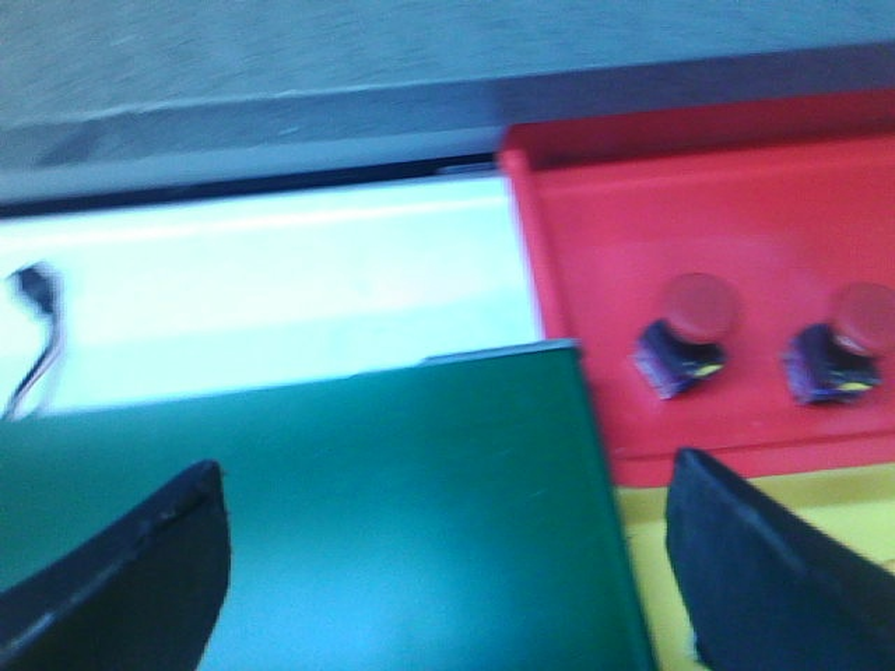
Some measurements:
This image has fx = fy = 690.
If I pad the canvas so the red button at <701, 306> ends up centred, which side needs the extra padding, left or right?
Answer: right
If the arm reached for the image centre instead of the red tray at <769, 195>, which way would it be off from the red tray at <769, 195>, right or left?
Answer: left
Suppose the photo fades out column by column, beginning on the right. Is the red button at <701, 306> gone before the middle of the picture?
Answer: yes
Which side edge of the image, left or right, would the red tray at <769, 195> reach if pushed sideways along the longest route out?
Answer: left
